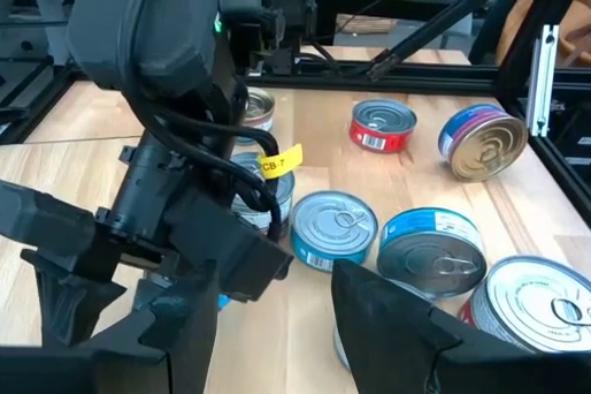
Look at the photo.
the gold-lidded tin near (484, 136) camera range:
0.422 meters
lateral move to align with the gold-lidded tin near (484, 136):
0.264 meters right
